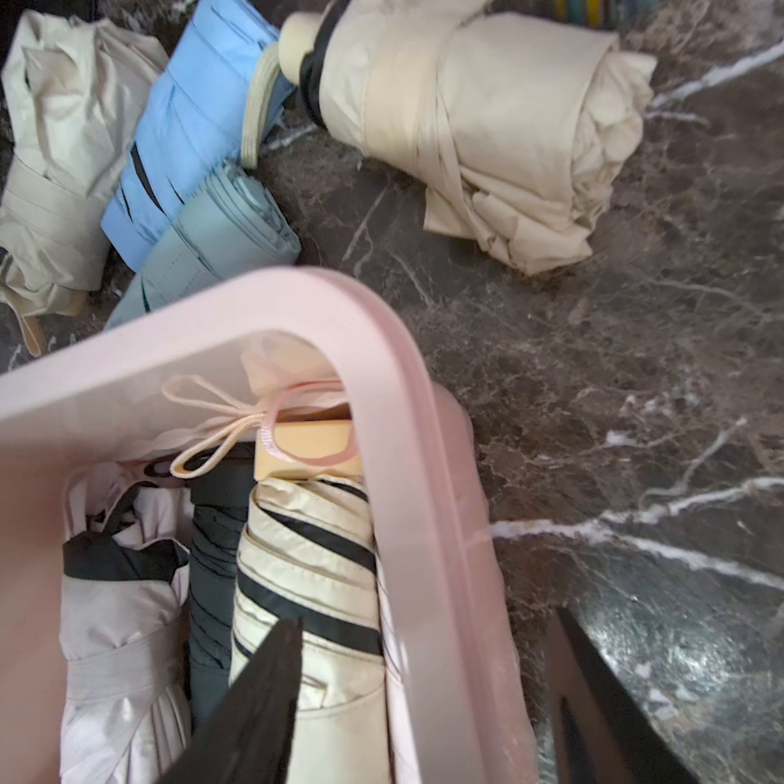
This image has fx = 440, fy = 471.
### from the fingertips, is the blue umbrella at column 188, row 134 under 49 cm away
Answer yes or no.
Yes.

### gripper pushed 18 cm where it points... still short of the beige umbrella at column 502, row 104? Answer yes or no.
No.

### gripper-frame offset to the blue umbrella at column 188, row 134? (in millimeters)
123 to the left, 99 up and 214 forward

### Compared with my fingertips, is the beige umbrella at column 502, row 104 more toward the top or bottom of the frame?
Top.

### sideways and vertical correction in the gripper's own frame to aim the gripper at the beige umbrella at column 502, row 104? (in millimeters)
31 to the right and 104 up

